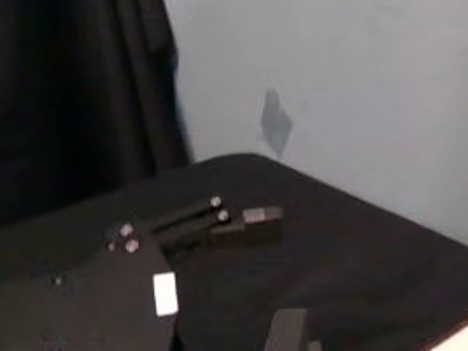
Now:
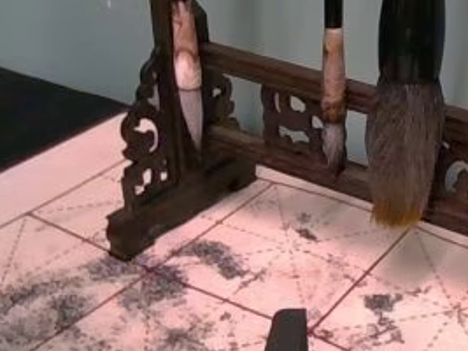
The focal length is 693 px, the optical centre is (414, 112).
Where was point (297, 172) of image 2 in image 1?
out of view
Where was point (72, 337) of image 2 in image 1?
out of view
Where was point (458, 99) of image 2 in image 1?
out of view
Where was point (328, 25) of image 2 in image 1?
out of view
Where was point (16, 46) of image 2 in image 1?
[412, 195]
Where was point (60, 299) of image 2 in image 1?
out of view
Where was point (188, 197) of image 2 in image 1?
out of view
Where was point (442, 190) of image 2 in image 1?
out of view
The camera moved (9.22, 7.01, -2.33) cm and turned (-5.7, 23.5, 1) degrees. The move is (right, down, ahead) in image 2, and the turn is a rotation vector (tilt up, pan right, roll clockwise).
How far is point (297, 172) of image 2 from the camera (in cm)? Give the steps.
Same point in image 1: out of view, so can't triangulate
Depth by eye ~ 33.6 cm
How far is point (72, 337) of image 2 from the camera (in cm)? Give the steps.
Same point in image 1: out of view, so can't triangulate
Depth by eye ~ 30.2 cm
